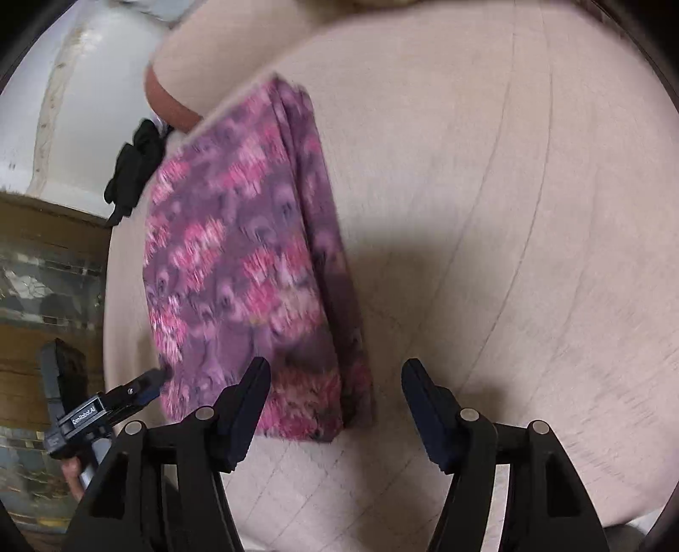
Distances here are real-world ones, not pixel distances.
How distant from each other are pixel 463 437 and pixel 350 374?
0.276ft

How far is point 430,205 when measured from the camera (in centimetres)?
13.3

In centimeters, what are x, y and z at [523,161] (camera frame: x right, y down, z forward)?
(10.9, -7.1, 10.4)

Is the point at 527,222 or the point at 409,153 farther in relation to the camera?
the point at 409,153

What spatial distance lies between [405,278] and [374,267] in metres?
0.020

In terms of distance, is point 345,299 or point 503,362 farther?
point 345,299

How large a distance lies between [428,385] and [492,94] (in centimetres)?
18.9

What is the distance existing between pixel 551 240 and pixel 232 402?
0.159 meters

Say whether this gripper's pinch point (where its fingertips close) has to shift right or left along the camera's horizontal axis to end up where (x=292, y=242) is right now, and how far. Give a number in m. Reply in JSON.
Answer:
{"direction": "left", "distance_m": 0.024}

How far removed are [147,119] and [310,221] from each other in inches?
23.86

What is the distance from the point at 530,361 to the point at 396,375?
0.231ft

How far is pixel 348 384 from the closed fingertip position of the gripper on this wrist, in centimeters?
2.4

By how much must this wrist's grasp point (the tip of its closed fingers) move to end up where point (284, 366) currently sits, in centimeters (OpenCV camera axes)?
(-2.7, 0.8, 1.2)

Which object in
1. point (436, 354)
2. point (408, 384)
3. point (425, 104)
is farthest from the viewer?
point (425, 104)

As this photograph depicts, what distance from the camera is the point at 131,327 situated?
1.224 feet

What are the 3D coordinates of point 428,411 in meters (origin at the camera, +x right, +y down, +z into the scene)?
(0.034, 0.042, 0.077)

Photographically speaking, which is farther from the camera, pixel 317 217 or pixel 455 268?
pixel 317 217

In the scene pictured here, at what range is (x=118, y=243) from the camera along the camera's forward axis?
0.546 m

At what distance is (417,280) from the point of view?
13.1 cm

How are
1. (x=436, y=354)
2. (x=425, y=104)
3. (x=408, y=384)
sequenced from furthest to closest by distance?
(x=425, y=104), (x=436, y=354), (x=408, y=384)

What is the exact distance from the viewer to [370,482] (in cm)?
12.0

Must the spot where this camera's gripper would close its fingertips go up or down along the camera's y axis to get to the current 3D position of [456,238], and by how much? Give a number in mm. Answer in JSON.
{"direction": "up", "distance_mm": 62}

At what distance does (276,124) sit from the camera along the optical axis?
17.7 centimetres

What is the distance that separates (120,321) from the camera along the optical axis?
43.2 centimetres

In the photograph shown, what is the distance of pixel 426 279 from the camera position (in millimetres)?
128

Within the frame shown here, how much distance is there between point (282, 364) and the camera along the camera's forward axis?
0.142 meters

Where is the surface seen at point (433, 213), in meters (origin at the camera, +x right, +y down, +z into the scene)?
(0.057, -0.041, 0.132)
